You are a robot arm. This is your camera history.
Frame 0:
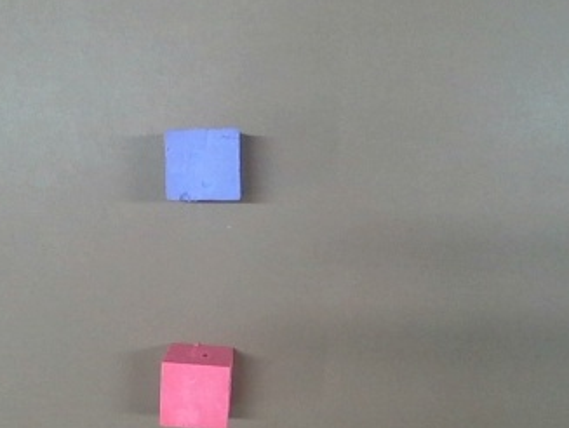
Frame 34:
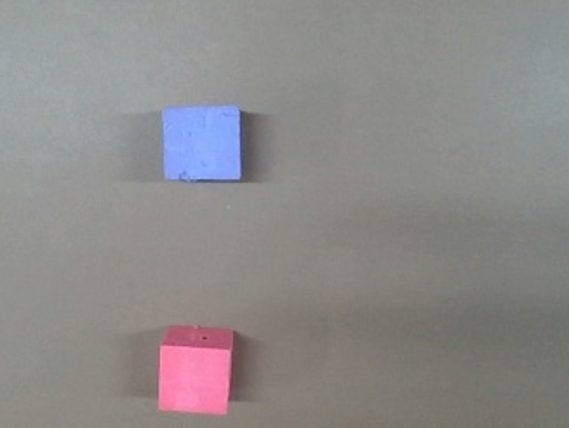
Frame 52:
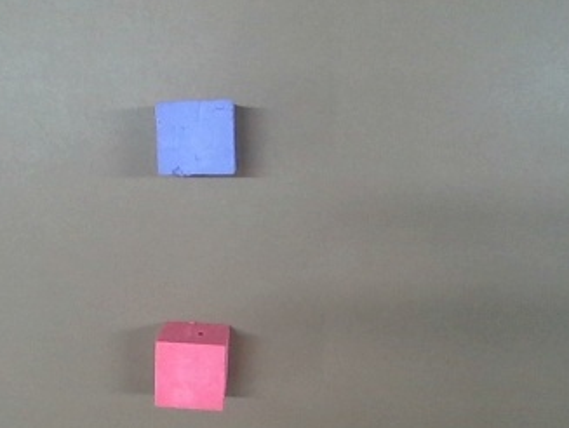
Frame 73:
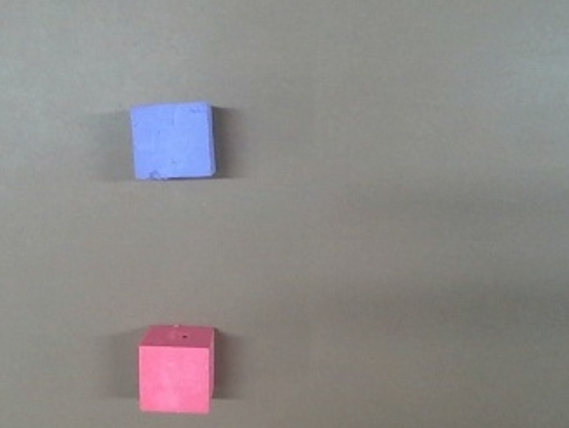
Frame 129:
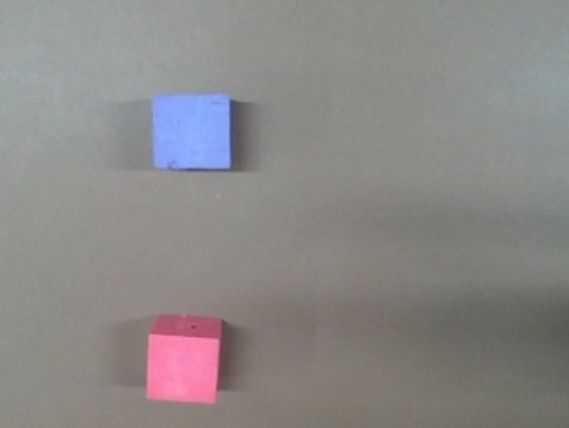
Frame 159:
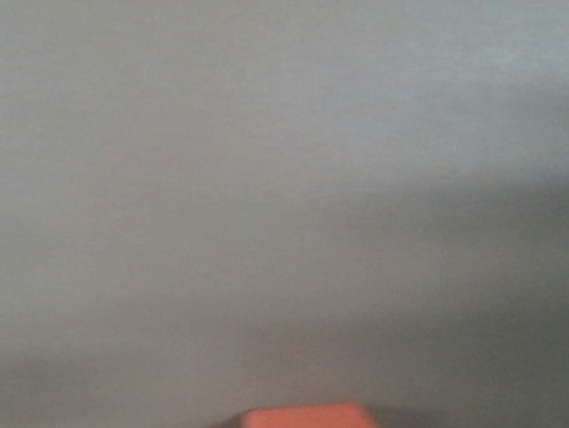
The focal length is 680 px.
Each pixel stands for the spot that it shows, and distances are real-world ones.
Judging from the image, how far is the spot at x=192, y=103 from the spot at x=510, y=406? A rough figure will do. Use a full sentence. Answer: In the real scene, the spot at x=192, y=103 and the spot at x=510, y=406 are separated by 0.24 m, point to point.
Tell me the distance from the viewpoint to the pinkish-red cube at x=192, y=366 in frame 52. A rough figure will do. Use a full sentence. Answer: The pinkish-red cube at x=192, y=366 in frame 52 appears at a camera distance of 0.56 m.
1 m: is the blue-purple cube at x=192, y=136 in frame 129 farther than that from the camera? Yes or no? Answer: No
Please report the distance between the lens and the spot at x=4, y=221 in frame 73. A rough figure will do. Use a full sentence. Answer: Looking through the camera, the spot at x=4, y=221 in frame 73 is about 0.60 m away.
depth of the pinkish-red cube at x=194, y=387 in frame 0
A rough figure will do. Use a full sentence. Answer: From where the picture was taken, the pinkish-red cube at x=194, y=387 in frame 0 is about 0.58 m away.
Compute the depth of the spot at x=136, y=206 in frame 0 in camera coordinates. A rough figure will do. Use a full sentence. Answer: Looking through the camera, the spot at x=136, y=206 in frame 0 is about 0.62 m away.
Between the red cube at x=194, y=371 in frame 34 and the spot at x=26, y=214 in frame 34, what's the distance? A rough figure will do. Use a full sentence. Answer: A straight line from the red cube at x=194, y=371 in frame 34 to the spot at x=26, y=214 in frame 34 would be 0.21 m long.
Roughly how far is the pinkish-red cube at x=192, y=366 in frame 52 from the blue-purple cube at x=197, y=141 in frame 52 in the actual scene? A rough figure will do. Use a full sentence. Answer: The 3D distance between the pinkish-red cube at x=192, y=366 in frame 52 and the blue-purple cube at x=197, y=141 in frame 52 comes to 0.19 m.
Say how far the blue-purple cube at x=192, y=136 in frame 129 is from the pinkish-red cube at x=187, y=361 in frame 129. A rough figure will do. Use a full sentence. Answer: The vector from the blue-purple cube at x=192, y=136 in frame 129 to the pinkish-red cube at x=187, y=361 in frame 129 has a length of 0.19 m.
